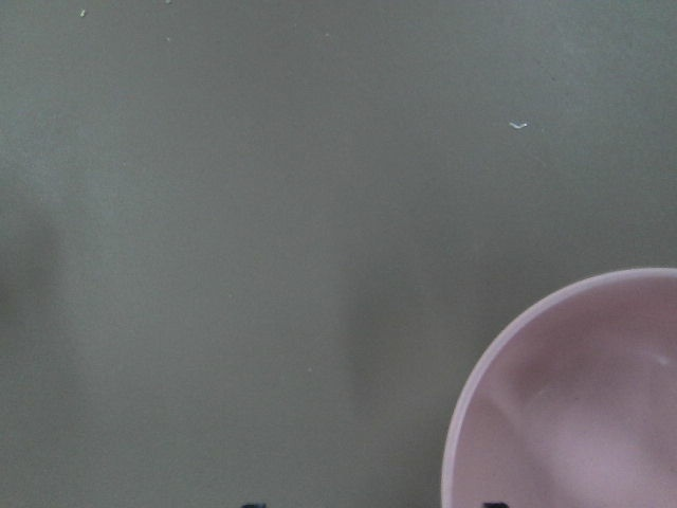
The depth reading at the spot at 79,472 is 8.2 in.
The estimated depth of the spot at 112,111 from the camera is 9.8 in.
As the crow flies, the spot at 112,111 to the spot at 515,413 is 9.3 in.
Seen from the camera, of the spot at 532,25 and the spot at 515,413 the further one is the spot at 532,25.
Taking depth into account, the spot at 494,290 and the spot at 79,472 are 7.6 in apart.
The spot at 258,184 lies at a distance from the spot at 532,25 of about 6.1 in.
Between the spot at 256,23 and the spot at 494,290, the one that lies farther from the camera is the spot at 256,23.
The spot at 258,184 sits 9.2 in from the camera.
